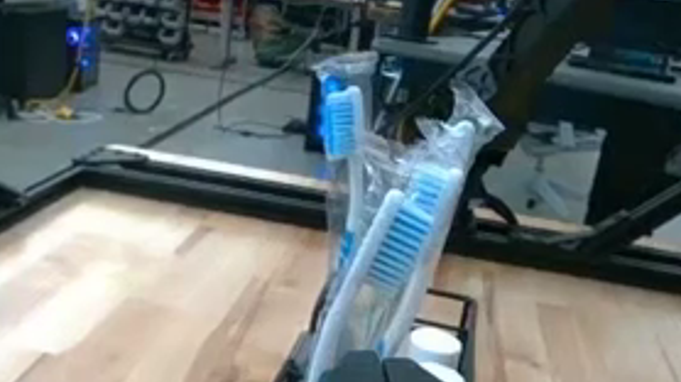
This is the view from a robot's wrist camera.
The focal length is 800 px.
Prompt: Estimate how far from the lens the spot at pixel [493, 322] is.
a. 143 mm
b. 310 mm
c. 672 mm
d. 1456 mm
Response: c. 672 mm

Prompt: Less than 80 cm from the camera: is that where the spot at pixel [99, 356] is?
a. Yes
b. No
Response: a. Yes

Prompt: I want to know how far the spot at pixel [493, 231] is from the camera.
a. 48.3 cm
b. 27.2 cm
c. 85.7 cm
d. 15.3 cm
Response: c. 85.7 cm

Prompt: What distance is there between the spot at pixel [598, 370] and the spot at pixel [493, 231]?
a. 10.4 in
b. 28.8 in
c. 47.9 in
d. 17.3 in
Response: a. 10.4 in

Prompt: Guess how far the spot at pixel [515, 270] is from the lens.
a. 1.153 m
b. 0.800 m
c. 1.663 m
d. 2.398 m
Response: b. 0.800 m

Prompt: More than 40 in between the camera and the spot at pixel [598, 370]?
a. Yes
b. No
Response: b. No

